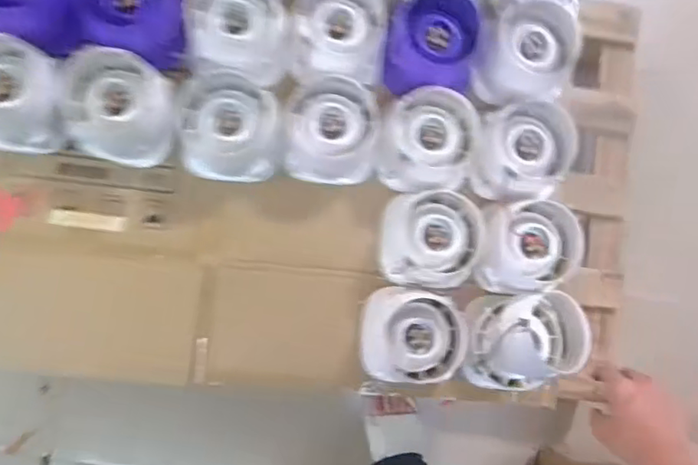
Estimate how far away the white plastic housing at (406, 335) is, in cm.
83.1
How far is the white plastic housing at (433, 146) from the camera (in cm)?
83.9
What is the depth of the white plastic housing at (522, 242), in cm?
85.1
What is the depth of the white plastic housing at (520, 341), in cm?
83.8
